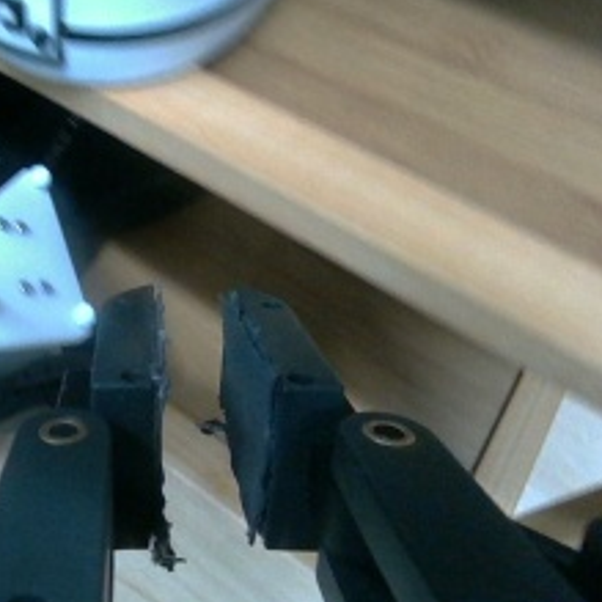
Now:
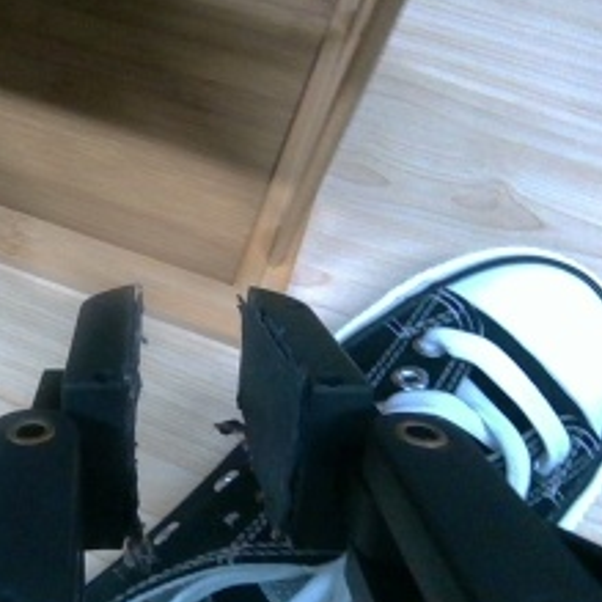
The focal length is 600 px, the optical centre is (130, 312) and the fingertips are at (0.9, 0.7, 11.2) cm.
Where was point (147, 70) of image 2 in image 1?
[365, 329]
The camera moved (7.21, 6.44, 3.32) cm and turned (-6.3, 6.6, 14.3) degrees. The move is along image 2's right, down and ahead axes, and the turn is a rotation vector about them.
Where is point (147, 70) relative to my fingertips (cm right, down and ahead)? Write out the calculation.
In image 1: (365, 329)
Lens distortion: small
Without the rotation = (365, 329) rotated by (6.3, -6.6, -14.3) degrees = (279, 216)
Shift in y = 216 - 70 = 146 px
Pixels from centre = 216 - 312 = -96 px
Depth = (focal length × move down - pixels from centre × move ahead) / shift = (600 × 6.44 - (-96) × 3.32) / 146 = (3864 - (-318.72)) / 146 = 4182.72 / 146 = 28.6 cm
Right of the camera = (x - centre x) × depth / focal length = (147 - 130) × 28.6 / 600 = 0.8 cm
Down from the camera = (y - centre y) × depth / focal length = (70 - 312) × 28.6 / 600 = -11.5 cm
From the fingertips = (right, down, depth) - fingertips = (0.8, -11.5, 28.6) - (0.9, 0.7, 11.2) = (-0.1, -12.2, 17.4) cm
Between the fingers? no
